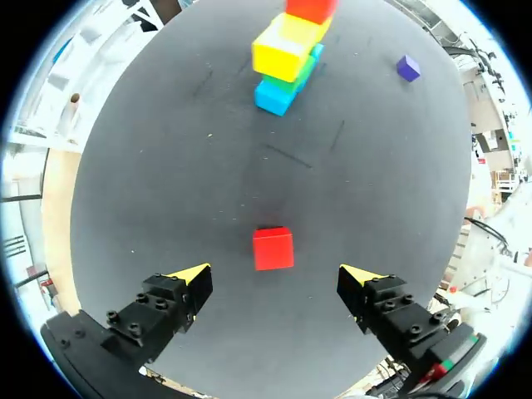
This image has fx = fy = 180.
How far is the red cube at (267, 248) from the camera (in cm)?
14.8
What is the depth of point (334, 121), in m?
0.166
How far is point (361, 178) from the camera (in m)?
0.171
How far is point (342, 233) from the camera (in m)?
0.172
